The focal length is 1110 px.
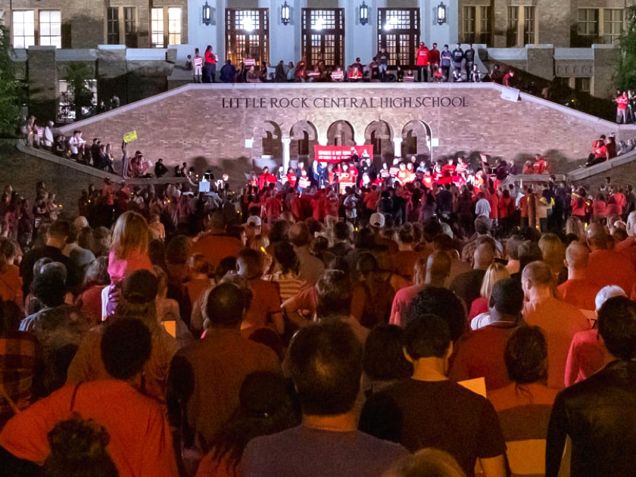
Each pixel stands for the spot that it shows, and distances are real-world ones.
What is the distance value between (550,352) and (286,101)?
36.0m

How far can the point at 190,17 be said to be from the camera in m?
47.2

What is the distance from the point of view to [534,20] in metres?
48.8

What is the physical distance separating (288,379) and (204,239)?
5.46 m

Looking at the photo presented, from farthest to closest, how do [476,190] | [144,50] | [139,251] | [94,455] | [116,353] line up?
[144,50], [476,190], [139,251], [116,353], [94,455]

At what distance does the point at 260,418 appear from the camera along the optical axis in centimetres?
445

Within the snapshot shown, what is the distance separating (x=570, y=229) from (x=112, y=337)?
8.53 meters

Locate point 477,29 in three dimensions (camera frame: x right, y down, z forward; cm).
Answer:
(705, -923, 4877)

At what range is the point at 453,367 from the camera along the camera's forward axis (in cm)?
597

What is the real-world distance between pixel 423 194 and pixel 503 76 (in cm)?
1762

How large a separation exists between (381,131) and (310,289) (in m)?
36.1

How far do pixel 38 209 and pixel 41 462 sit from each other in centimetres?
2243

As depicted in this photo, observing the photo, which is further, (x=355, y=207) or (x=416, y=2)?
(x=416, y=2)

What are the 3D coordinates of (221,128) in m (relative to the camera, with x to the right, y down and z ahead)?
(-3.64, -4.16, 41.81)

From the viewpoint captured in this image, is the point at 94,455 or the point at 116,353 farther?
the point at 116,353

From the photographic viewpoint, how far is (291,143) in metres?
43.8

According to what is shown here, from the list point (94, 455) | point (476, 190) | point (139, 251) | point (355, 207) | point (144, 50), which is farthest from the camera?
point (144, 50)

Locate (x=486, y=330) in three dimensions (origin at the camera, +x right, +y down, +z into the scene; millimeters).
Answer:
(921, 503, 6025)

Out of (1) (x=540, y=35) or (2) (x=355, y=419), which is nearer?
(2) (x=355, y=419)

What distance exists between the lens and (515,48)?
155 ft

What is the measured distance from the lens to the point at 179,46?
4663 cm

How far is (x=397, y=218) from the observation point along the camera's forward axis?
2739cm

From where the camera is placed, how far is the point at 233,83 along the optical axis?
41.7m
